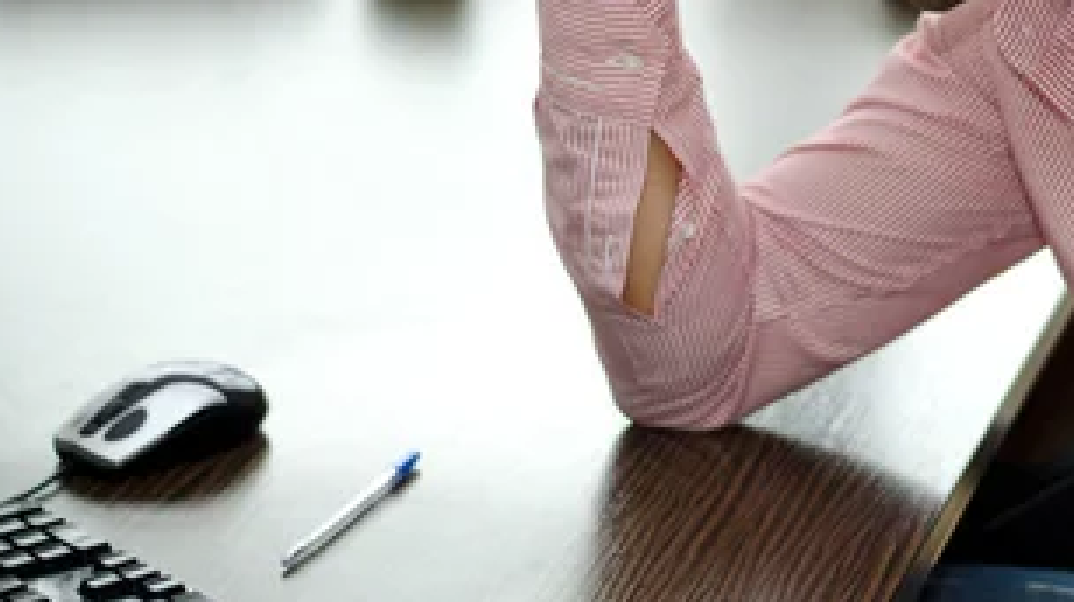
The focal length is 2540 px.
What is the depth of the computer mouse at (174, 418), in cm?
131.2
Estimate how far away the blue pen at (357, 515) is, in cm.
125.8
